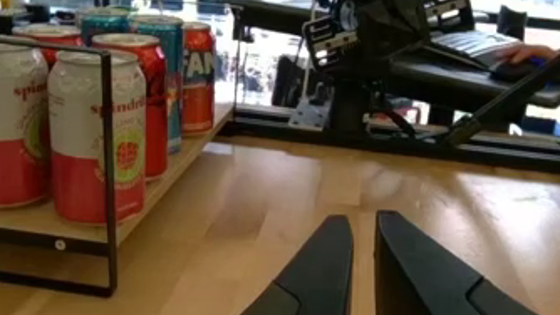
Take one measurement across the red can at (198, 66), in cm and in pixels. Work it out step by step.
Actual size ≈ 12.1 cm
Edges: (198, 22), (198, 133)
Apparent size = 133 − 22 = 111 px
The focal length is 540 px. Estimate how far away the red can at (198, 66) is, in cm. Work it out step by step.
Distance from the camera = focal length × actual size / apparent size = 540 × 12.1 / 111 = 58.9 cm
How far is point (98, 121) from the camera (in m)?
0.359
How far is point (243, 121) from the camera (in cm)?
77.4
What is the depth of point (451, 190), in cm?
64.9
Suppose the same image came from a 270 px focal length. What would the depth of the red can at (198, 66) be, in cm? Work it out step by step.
Distance from the camera = focal length × actual size / apparent size = 270 × 12.1 / 111 = 29.4 cm
